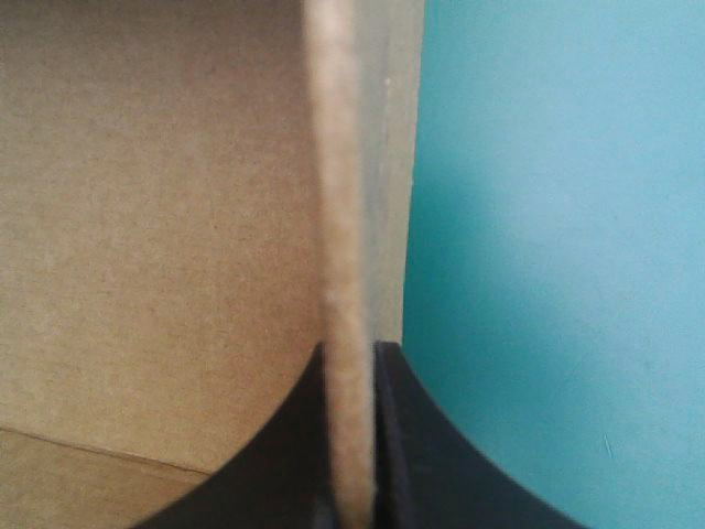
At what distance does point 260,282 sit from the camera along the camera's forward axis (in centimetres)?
15.8

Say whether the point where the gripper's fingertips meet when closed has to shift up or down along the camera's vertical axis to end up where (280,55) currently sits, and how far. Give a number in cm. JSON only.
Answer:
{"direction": "up", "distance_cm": 8.0}

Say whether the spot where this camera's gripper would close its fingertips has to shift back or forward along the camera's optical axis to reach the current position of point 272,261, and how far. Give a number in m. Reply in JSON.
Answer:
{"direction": "forward", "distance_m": 0.034}

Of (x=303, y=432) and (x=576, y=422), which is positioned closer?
(x=303, y=432)

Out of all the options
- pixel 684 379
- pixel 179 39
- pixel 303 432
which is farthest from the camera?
pixel 684 379

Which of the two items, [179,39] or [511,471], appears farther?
[511,471]

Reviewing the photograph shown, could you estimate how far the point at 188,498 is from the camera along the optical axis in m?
0.06

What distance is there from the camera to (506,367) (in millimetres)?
243

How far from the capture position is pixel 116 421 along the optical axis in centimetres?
17.6

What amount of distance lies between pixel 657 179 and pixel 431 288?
10.7 centimetres

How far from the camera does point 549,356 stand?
0.783 feet

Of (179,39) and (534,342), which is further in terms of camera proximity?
(534,342)

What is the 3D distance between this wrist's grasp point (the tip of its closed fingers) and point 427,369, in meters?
0.14

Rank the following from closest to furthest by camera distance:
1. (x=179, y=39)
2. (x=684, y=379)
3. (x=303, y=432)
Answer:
(x=303, y=432), (x=179, y=39), (x=684, y=379)

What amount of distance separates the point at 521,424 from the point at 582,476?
3.0 cm

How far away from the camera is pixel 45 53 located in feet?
0.52

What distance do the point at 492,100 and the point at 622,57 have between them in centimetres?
5.7

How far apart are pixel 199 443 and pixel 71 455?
4.4 cm

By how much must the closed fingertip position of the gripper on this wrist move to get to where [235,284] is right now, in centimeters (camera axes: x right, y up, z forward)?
(-3.5, 1.9, 3.7)

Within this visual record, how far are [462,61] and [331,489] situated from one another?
0.775 ft

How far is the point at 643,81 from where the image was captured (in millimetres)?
240

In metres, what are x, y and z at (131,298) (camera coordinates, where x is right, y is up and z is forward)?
(-0.066, -0.018, 0.166)

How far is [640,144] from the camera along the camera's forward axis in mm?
237

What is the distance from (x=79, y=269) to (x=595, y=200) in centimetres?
20.5

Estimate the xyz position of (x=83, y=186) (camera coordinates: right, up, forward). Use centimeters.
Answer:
(-7.9, 1.5, 16.2)

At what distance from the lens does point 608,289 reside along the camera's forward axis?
0.769 ft

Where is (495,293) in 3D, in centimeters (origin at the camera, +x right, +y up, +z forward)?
(6.6, -2.5, 24.8)
